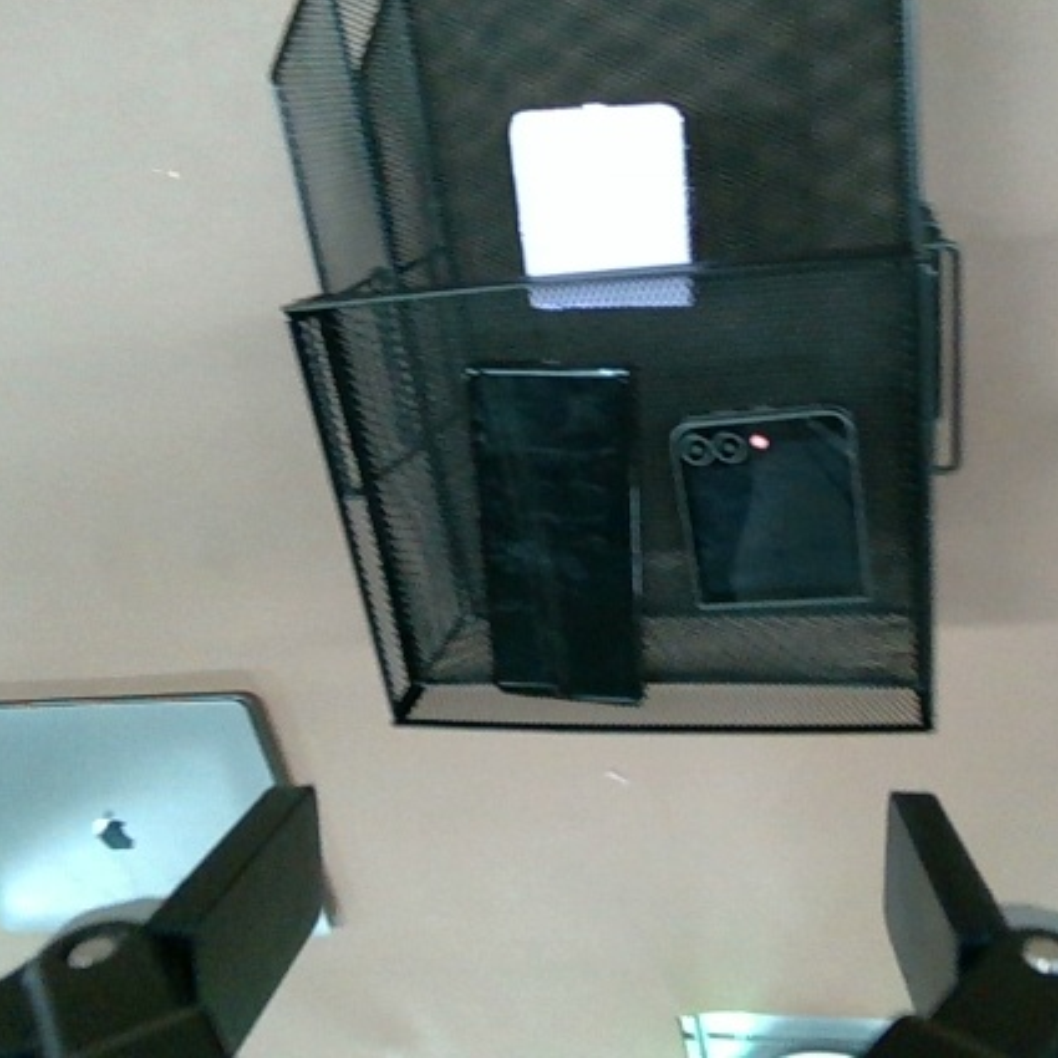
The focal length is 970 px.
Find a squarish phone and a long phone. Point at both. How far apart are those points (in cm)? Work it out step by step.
Squarish phone: pixel (770, 506), depth ≈ 38.7 cm
Long phone: pixel (551, 563), depth ≈ 41.6 cm
Gap across the image ≈ 9.5 cm
Depth gap = 41.6 − 38.7 = 2.9 cm
Total distance = √(gap across the image² + depth gap²) = √(9.5² + 2.9²) = 9.9 cm
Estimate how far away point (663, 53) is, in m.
0.461
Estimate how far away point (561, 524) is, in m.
0.408
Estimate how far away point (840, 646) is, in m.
0.453
